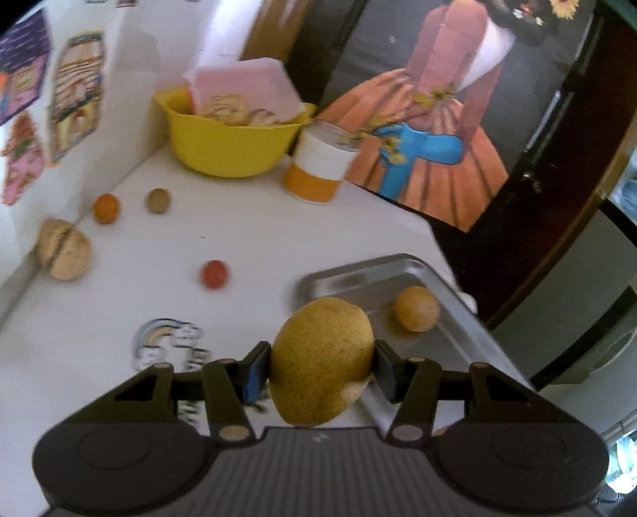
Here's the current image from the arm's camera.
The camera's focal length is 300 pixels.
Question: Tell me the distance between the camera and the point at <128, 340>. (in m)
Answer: About 0.173m

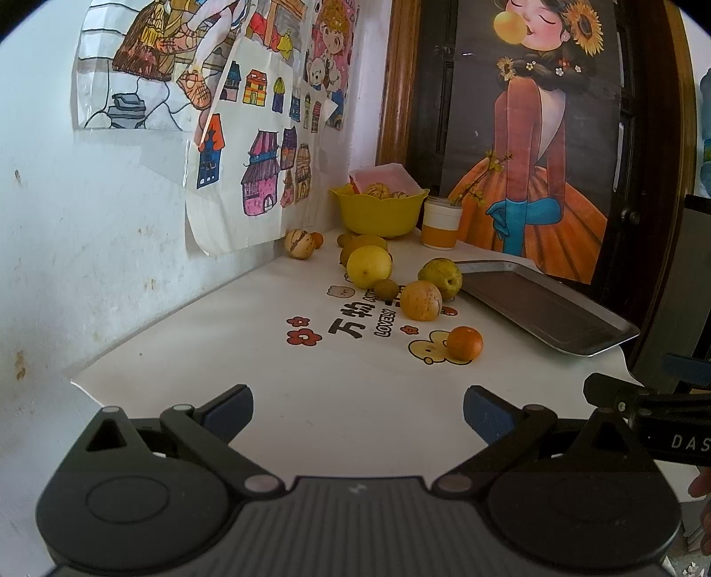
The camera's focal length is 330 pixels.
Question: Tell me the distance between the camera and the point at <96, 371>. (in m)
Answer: About 0.182m

